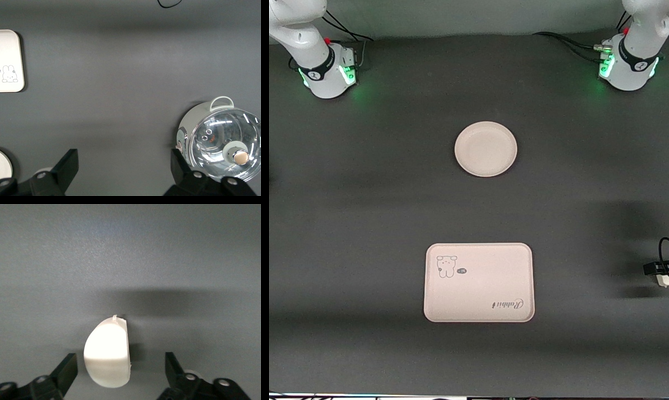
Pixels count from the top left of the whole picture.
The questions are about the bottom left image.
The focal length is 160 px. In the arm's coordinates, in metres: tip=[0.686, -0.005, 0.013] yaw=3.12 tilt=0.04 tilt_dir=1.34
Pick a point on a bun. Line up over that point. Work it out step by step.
Bun: pixel (107, 357)
Spot straight below the gripper: (121, 363)
Offset right in the image ~ -0.010 m
Offset up in the image ~ 0.019 m
Image right, in the arm's axes = (cos(yaw), sin(yaw)) = (cos(3.12), sin(3.12)) = (-1.000, 0.022)
Image up, in the arm's axes = (-sin(yaw), cos(yaw)) = (-0.022, -1.000)
Move = offset right * image right + offset up * image up = -0.010 * (-1.000, 0.022) + 0.019 * (-0.022, -1.000) = (0.010, -0.019) m
Goal = tip + move = (0.686, -0.005) + (0.010, -0.019) = (0.696, -0.024) m
Distance to move = sqrt(0.010**2 + (-0.019)**2) = 0.021 m
Lined up before moving (within 0.02 m)? 0.021 >= 0.02, so no
